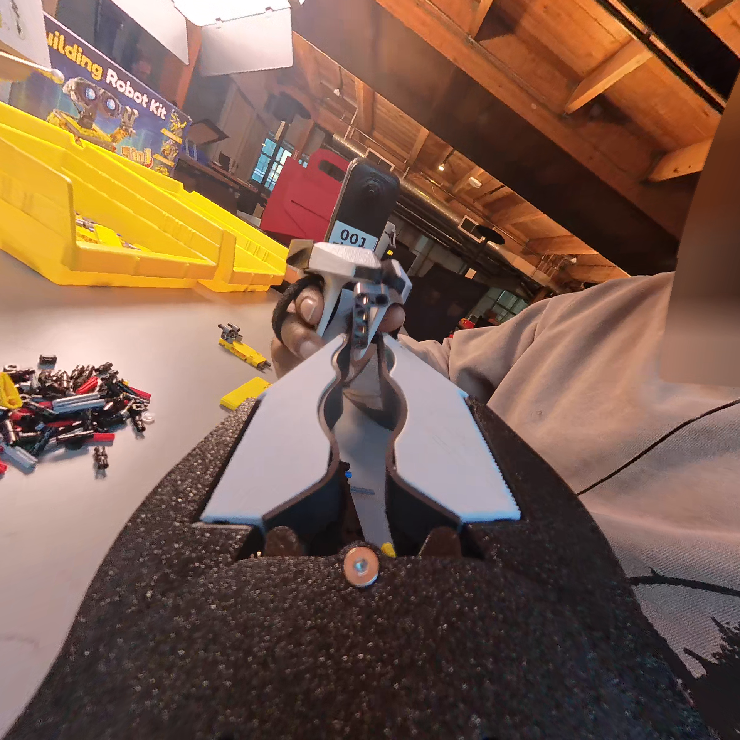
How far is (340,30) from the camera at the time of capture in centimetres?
325.0

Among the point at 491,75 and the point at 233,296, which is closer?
the point at 233,296

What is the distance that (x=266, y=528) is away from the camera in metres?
0.063

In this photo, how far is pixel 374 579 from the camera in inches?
2.02

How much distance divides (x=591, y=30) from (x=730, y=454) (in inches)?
164.46

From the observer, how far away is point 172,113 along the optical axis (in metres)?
0.575

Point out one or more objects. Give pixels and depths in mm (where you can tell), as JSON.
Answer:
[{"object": "yellow plate", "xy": [244, 394]}, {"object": "grey table", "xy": [140, 320], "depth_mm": 331}, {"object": "yellow sub-assembly", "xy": [242, 352], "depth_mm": 373}]

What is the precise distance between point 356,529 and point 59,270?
363 millimetres

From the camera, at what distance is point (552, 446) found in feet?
0.856

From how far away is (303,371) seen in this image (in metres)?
0.107

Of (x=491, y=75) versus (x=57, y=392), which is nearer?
(x=57, y=392)

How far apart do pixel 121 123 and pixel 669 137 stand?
4.766 metres

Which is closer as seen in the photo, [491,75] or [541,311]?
[541,311]

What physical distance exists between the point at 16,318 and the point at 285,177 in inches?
38.09

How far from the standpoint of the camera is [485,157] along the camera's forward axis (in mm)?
3687

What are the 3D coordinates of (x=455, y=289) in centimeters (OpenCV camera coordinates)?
(37.3, -35.3, 135.8)

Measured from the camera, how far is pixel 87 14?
1.480 feet

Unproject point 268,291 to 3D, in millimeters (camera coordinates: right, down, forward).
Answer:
(-230, -178, 702)
